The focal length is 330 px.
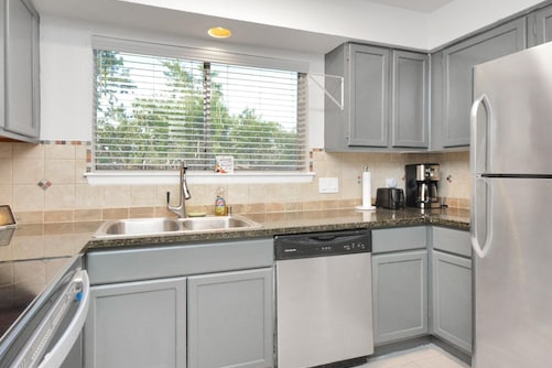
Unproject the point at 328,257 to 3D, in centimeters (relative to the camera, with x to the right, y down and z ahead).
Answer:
(31, 43, 198)

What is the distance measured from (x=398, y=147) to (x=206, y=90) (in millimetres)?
1549

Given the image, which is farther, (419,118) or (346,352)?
(419,118)

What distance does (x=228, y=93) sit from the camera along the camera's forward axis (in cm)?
245

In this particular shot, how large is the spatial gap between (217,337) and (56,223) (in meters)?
1.19

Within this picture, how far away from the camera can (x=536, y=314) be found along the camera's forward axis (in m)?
1.51

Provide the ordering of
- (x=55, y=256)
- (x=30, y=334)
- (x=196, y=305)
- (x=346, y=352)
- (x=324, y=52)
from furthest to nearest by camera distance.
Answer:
(x=324, y=52) > (x=346, y=352) > (x=196, y=305) > (x=55, y=256) > (x=30, y=334)

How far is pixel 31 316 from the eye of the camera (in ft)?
2.60

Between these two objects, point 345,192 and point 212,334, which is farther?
point 345,192

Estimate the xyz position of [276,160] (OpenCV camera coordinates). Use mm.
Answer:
(-3, -195, 2620)

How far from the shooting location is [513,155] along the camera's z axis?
1.55 m

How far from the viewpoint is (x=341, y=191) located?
2771mm

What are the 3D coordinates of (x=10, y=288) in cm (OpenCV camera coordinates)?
(-75, 29, 92)

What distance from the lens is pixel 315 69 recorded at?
8.78 feet

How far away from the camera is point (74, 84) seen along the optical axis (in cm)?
202

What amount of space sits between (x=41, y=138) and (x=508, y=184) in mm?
2583

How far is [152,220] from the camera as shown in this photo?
212 centimetres

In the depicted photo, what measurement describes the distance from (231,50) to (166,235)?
150 cm

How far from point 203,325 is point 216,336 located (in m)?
0.10

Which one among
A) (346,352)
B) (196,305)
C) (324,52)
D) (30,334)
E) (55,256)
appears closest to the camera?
(30,334)

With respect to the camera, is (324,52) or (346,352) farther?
(324,52)

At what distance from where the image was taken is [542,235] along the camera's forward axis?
1.47m

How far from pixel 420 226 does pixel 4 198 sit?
2.62 m
